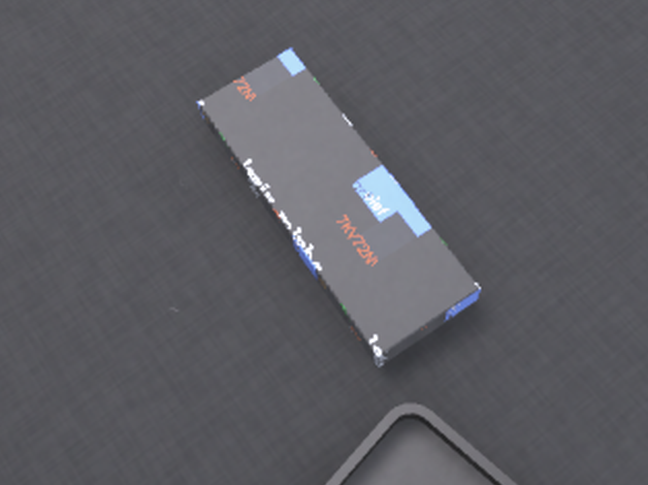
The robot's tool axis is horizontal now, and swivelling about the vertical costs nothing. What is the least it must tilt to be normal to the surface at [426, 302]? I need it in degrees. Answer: 90 deg
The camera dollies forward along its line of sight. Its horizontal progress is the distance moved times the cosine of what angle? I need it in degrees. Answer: 68 deg
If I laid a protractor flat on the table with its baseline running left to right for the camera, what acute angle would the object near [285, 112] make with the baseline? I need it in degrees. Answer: 57 deg
